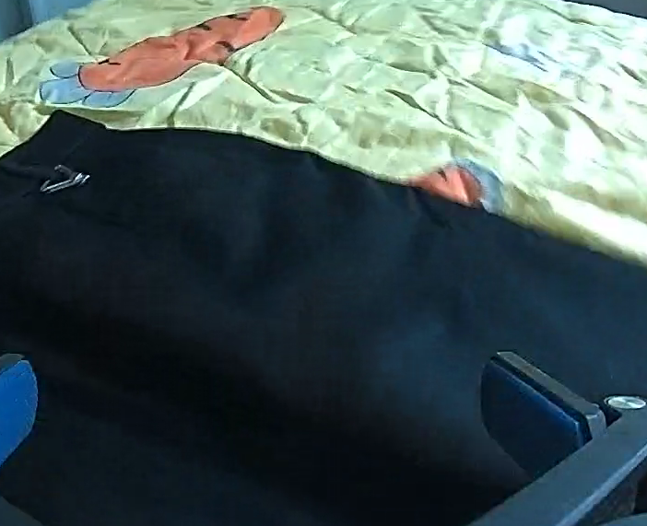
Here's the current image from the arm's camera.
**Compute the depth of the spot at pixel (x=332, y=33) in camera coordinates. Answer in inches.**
21.6 inches

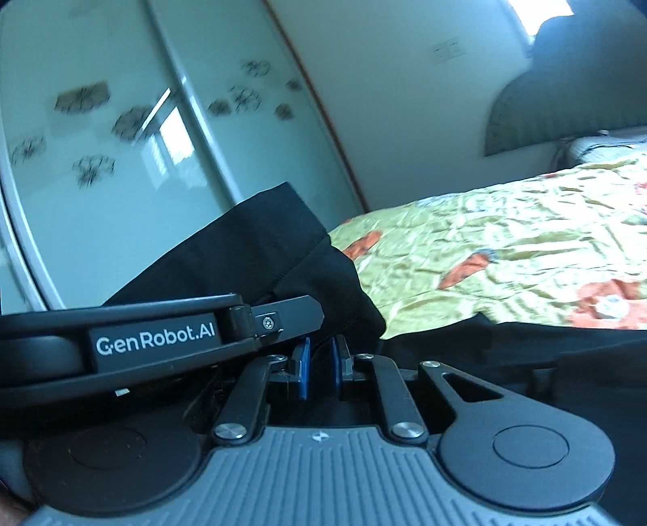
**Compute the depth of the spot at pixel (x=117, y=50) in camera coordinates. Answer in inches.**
27.3 inches

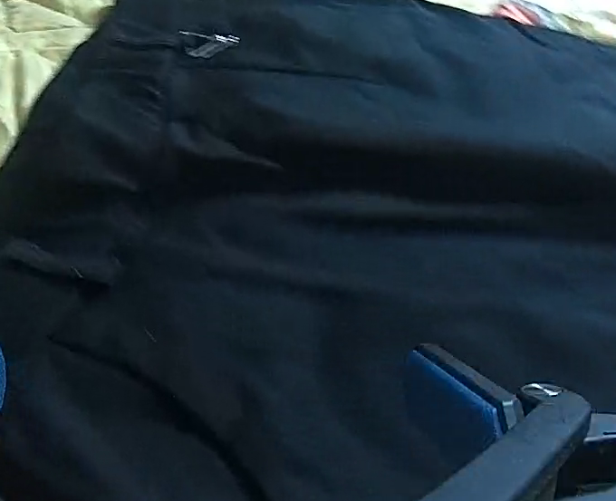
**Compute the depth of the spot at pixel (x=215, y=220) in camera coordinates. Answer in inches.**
10.0 inches

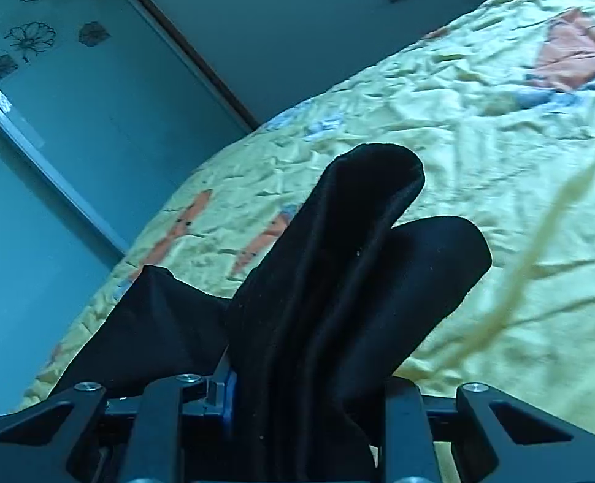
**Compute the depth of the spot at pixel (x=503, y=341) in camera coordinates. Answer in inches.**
7.8 inches

